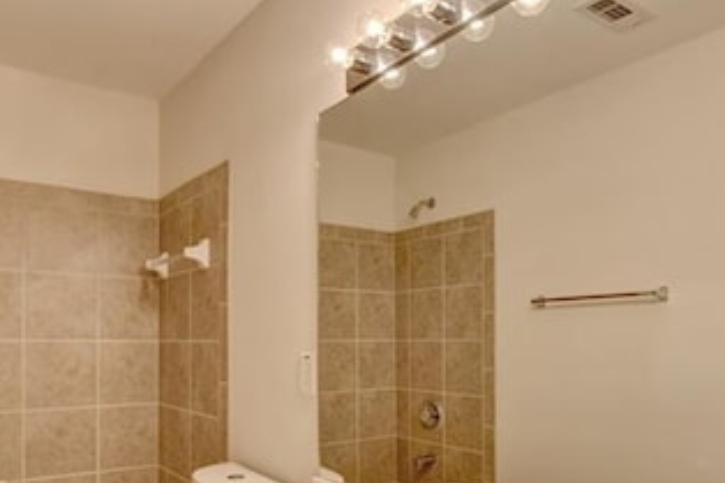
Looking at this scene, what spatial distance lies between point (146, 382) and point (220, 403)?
72 cm

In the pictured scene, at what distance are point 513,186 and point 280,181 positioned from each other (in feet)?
2.85

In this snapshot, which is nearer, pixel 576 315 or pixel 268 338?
pixel 576 315

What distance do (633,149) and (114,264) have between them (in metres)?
2.27

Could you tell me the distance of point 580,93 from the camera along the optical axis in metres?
1.13

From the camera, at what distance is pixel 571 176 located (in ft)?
3.71

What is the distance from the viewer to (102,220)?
104 inches

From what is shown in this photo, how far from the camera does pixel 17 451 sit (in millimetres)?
2280

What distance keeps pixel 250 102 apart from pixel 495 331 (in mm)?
1293

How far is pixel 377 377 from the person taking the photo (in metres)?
1.52

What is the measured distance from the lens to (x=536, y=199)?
1.18 meters

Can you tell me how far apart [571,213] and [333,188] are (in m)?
0.72

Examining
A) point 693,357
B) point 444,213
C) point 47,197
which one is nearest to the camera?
point 693,357

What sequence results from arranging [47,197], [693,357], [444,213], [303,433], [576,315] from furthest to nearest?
[47,197] → [303,433] → [444,213] → [576,315] → [693,357]

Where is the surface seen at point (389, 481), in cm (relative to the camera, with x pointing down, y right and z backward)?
(60, 6, -140)

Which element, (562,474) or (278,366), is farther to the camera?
(278,366)

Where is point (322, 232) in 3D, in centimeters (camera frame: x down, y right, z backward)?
(-2, -12, -169)

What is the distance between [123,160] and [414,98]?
1.78 m

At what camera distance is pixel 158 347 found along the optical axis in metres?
2.69

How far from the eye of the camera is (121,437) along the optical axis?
8.27 feet

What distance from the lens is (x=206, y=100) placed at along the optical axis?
243 cm

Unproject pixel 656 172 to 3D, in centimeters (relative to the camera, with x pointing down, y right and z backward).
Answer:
(-10, 47, -101)

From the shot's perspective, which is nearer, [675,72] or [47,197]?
[675,72]
